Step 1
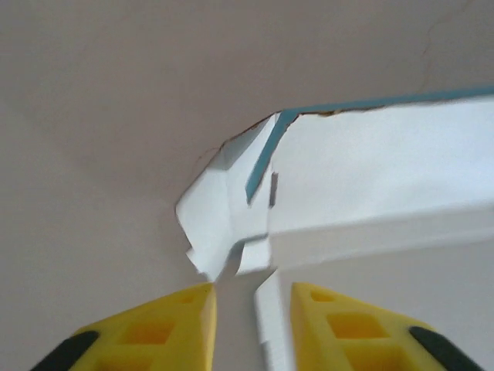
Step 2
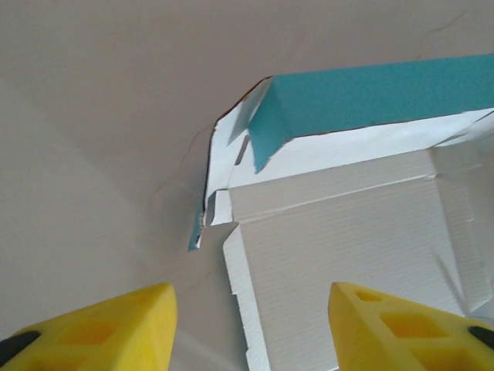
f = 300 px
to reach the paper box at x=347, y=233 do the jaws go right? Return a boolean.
true

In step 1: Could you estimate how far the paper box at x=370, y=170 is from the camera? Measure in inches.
9.4 inches

